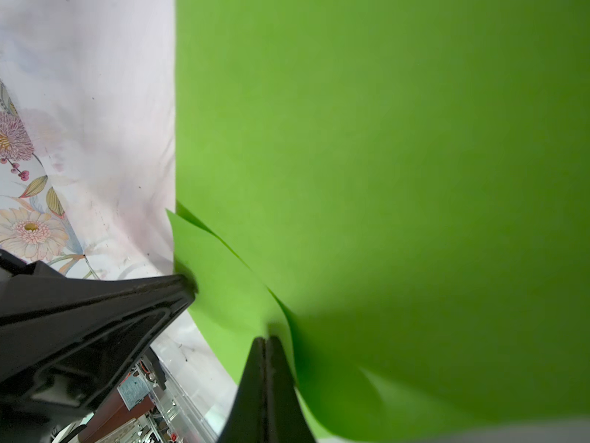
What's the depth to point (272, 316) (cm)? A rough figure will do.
9 cm

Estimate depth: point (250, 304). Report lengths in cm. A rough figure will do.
10 cm

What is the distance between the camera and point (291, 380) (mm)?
73 mm

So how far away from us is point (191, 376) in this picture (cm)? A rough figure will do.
23 cm

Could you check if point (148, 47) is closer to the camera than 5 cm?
no

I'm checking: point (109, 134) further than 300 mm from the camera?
no

